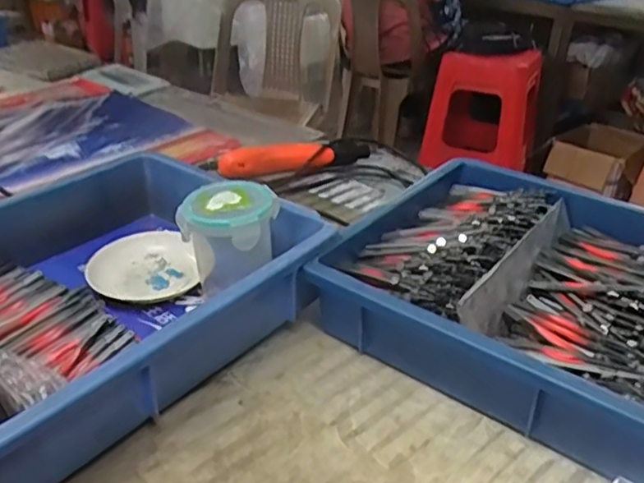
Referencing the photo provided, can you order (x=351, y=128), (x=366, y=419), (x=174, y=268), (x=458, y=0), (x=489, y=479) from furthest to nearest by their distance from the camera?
(x=351, y=128), (x=458, y=0), (x=174, y=268), (x=366, y=419), (x=489, y=479)

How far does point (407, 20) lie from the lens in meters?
2.06

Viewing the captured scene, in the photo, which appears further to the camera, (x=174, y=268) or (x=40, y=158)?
(x=40, y=158)

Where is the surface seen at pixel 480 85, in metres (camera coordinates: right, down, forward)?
(0.494, -0.483, 1.932)

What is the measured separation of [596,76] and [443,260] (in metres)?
2.10

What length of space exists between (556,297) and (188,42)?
92.01 inches

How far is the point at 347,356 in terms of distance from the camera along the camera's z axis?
533 mm

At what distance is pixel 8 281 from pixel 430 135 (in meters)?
1.68

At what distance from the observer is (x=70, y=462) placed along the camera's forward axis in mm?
408

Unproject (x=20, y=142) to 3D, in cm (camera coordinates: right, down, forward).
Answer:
(-46.6, -15.3, 96.4)

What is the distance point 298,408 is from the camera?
0.48 meters

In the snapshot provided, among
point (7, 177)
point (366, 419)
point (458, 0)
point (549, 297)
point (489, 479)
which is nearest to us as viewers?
point (489, 479)

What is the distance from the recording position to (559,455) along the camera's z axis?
0.44 metres

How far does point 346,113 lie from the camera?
2342mm

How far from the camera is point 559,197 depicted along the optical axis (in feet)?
2.06

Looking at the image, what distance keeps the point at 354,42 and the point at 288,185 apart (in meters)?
1.45

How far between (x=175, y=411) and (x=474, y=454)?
22.3 cm

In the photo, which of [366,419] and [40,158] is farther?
[40,158]

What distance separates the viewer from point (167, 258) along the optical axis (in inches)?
24.72

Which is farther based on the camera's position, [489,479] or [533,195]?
[533,195]

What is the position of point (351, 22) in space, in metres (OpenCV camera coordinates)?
(0.101, -0.737, 2.096)

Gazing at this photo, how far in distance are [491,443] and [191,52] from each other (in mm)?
2438

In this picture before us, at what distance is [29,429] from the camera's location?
14.16 inches
